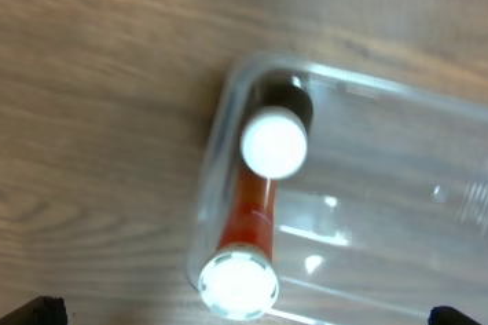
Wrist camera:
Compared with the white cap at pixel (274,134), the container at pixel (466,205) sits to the right in the photo.
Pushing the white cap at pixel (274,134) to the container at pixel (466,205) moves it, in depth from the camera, farther
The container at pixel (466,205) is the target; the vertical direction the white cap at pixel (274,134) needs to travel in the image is down.
